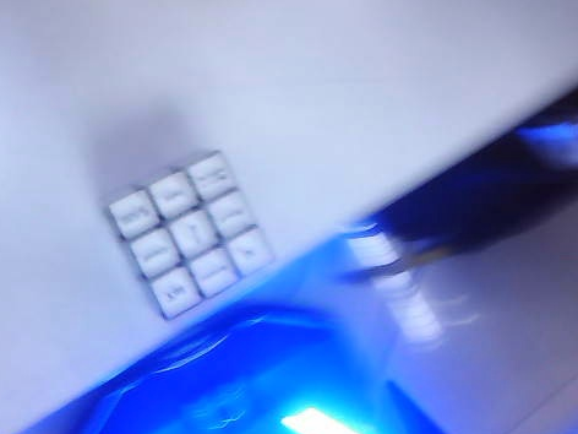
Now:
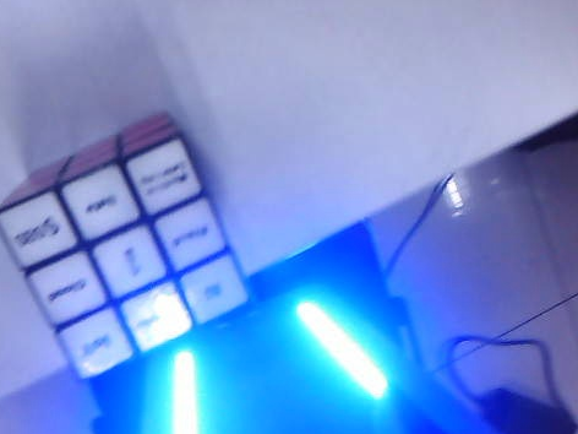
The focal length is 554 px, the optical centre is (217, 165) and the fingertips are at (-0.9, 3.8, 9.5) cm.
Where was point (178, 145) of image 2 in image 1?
[218, 157]
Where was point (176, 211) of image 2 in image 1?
[221, 198]
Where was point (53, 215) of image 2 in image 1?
[144, 204]
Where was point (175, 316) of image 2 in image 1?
[226, 272]
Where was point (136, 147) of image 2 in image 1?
[191, 161]
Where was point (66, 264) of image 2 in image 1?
[154, 236]
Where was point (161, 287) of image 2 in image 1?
[215, 251]
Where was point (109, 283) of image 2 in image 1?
[181, 249]
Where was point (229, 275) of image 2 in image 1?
[259, 242]
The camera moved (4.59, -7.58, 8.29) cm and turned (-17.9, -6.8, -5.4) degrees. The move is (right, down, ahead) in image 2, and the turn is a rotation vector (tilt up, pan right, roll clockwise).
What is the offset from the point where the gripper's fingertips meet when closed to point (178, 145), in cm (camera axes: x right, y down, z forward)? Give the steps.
Match in image 1: (218, 157)
Lens distortion: small
Corrected for the turn = (218, 157) rotated by (17.9, 6.8, 5.4) degrees = (296, -20)
Disparity in y = -20 - 145 = -165 px
Pixels from centre = -20 - 165 = -185 px
Depth = (focal length * move down - pixels from centre * move ahead) / disparity = (554 * (-7.58) - (-185) * 8.29) / (-165) = (-4199.32 - (-1533.65)) / (-165) = -2665.67 / (-165) = 16.2 cm
Right of the camera = (x - centre x) * depth / focal length = (178 - 217) * 16.2 / 554 = -1.1 cm
Down from the camera = (y - centre y) * depth / focal length = (145 - 165) * 16.2 / 554 = -0.6 cm
Offset = (right, down, depth) - fingertips = (-1.1, -0.6, 16.2) - (-0.9, 3.8, 9.5) = (-0.2, -4.4, 6.7) cm
Between the fingers? no
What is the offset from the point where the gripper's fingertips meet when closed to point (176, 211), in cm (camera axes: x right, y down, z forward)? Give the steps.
Match in image 1: (221, 198)
Lens distortion: small
Corrected for the turn = (221, 198) rotated by (17.9, 6.8, 5.4) degrees = (294, 25)
Disparity in y = 25 - 211 = -186 px
Pixels from centre = 25 - 165 = -140 px
Depth = (focal length * move down - pixels from centre * move ahead) / disparity = (554 * (-7.58) - (-140) * 8.29) / (-186) = (-4199.32 - (-1160.6)) / (-186) = -3038.72 / (-186) = 16.3 cm
Right of the camera = (x - centre x) * depth / focal length = (176 - 217) * 16.3 / 554 = -1.2 cm
Down from the camera = (y - centre y) * depth / focal length = (211 - 165) * 16.3 / 554 = 1.4 cm
Offset = (right, down, depth) - fingertips = (-1.2, 1.4, 16.3) - (-0.9, 3.8, 9.5) = (-0.3, -2.4, 6.8) cm
Between the fingers? no
